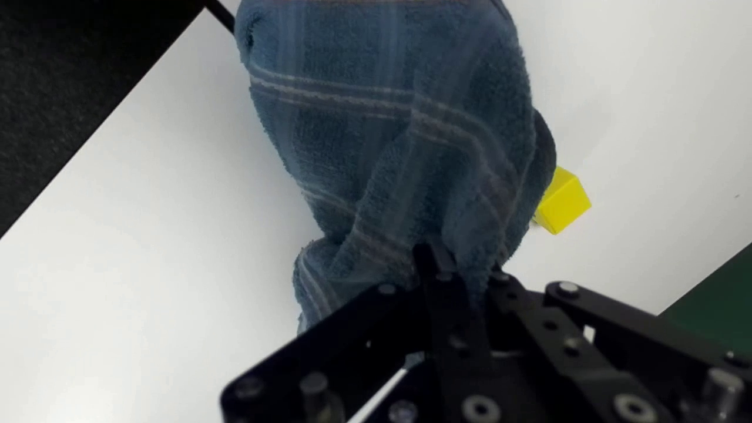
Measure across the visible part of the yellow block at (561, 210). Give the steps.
Real size ≈ 6.0 cm
Endpoints: (551, 233), (577, 179)
Size in pixels = √((577 − 551)² + (233 − 179)²) = 60 px
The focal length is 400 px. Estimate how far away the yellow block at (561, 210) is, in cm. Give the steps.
Distance = focal length × real size / size in pixels = 400 × 6.0 / 60 = 40.0 cm
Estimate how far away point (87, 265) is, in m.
0.353
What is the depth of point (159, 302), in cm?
38.9
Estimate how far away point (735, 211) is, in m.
0.564
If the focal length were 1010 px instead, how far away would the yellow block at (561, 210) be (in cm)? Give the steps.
Distance = focal length × real size / size in pixels = 1010 × 6.0 / 60 = 101.0 cm
